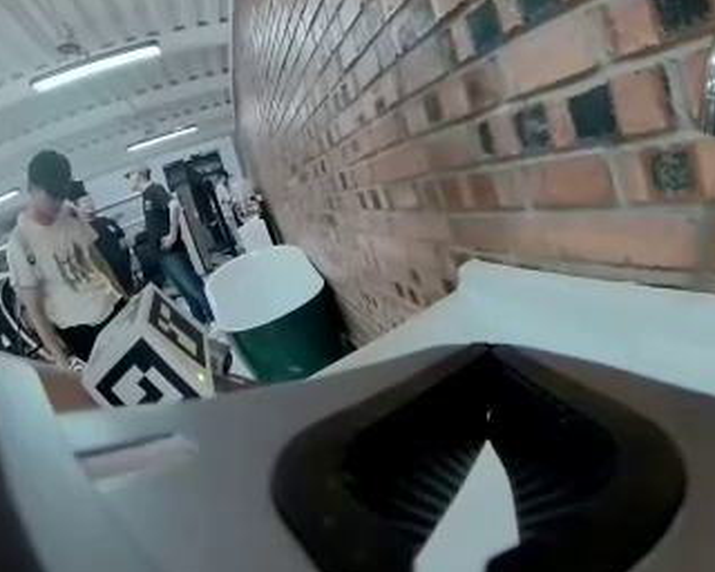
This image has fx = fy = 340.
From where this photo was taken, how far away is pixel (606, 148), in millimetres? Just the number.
207
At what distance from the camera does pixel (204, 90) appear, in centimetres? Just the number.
400
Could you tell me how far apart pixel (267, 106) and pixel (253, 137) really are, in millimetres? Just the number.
1178
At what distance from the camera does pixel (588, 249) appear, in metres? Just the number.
0.28
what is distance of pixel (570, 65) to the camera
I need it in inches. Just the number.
8
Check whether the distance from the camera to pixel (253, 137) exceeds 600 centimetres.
No.
